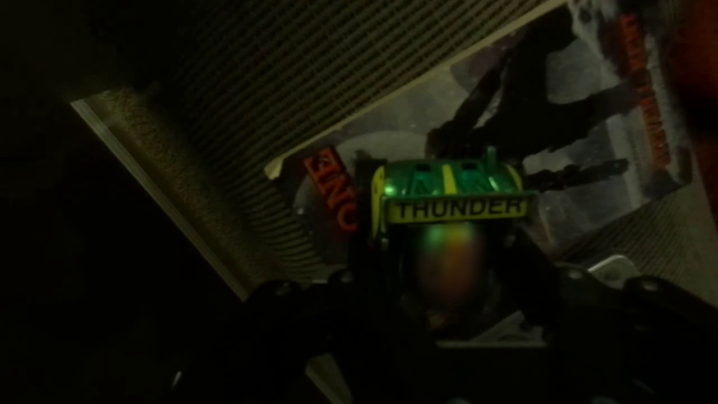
> At what distance from the camera does the toy car located at x=449, y=179 appear?
15 centimetres, roughly.
> Estimate how far from the lens the spot at pixel x=468, y=259 is.
Its depth is about 15 centimetres.
> How far into the scene is the spot at pixel x=583, y=50, counting from the camera?
Around 17 centimetres.
> Find the distance between the spot at pixel x=652, y=221 and the camera.
Around 25 centimetres.
> Please determine how far apart the toy car located at x=449, y=179 and the spot at pixel x=560, y=278 are.
Close to 5 centimetres.
> Is the spot at pixel x=645, y=41 less than 40 centimetres away from where the picture was taken? True or false?
True
> Compute the depth of the spot at pixel x=293, y=114 in camera coordinates.
Around 20 centimetres.
> Is the spot at pixel x=560, y=278 at a shallower depth than the spot at pixel x=183, y=61? True or false?
True
